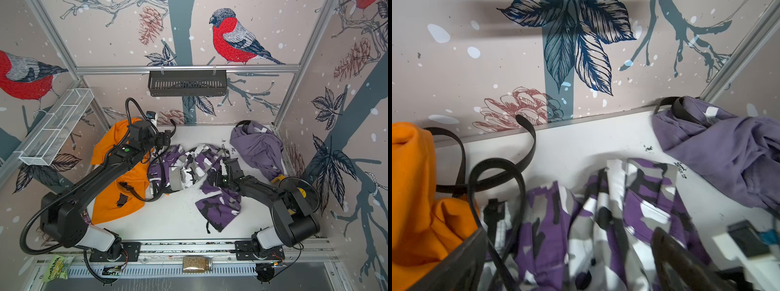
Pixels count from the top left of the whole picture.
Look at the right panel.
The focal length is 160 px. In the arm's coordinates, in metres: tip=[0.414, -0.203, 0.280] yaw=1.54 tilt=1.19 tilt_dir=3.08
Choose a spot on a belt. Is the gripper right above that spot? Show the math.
Belt: at (532, 146)
Going straight down, the gripper lands at: (558, 269)
Offset right in the picture: about -0.074 m
Offset up in the picture: about 0.248 m
Picture right, in the arm's axes = (cos(yaw), sin(yaw)) = (cos(1.54), sin(1.54)) = (0.031, 1.000)
Picture up, in the arm's axes = (-sin(yaw), cos(yaw)) = (-1.000, 0.031)
Move = offset right * picture right + offset up * picture up = -0.074 * (0.031, 1.000) + 0.248 * (-1.000, 0.031) = (-0.250, -0.066) m
Goal = tip + move = (0.414, -0.203) + (-0.250, -0.066) = (0.164, -0.269) m
Length of the move = sqrt((-0.250)^2 + (-0.066)^2) = 0.259 m
Lined up (within 0.02 m)? 0.259 >= 0.02, so no
